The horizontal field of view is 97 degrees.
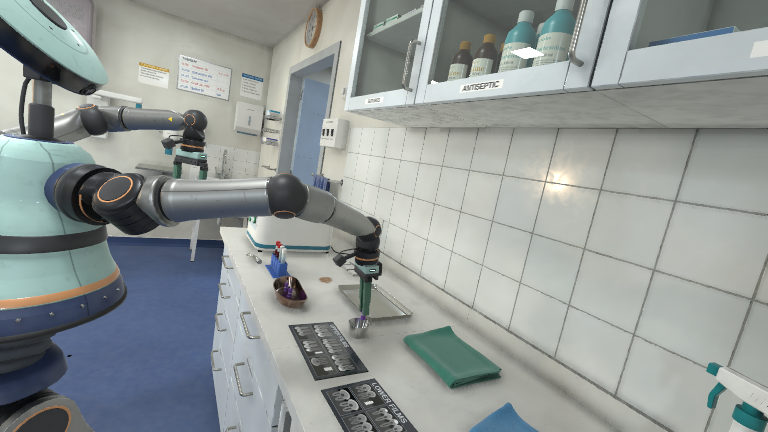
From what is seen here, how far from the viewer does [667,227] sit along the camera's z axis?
2.357ft

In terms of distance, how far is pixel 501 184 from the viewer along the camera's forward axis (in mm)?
1091

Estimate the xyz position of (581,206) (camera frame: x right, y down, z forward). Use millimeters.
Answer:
(502, -24, 871)

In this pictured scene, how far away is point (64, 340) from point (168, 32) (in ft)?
10.105

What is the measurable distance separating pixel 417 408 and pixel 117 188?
71.7 cm

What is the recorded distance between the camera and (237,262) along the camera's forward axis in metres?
1.344

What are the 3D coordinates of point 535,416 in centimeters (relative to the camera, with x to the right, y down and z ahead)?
(33.1, 43.8, 74.8)

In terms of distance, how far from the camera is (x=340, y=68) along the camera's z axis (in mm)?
2294

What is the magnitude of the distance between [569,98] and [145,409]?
7.142 ft

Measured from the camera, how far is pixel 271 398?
882 mm

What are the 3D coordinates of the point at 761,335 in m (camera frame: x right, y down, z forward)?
(0.653, 0.207, 0.593)

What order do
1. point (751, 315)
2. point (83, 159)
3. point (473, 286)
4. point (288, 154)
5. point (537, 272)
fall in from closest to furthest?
point (751, 315)
point (83, 159)
point (537, 272)
point (473, 286)
point (288, 154)

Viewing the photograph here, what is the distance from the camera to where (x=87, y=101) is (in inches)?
130.37

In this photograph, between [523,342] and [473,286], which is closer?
[523,342]

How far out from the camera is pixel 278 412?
86.6cm

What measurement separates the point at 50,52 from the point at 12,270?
388 mm

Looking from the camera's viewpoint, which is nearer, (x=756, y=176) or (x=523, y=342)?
(x=756, y=176)

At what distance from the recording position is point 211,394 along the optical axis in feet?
6.077

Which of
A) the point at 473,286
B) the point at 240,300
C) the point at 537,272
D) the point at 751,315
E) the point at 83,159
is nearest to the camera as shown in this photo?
the point at 751,315

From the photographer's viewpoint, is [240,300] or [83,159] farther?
[240,300]

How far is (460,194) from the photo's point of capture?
1240 mm

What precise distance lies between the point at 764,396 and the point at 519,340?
53.5cm

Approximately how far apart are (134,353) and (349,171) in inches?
66.82
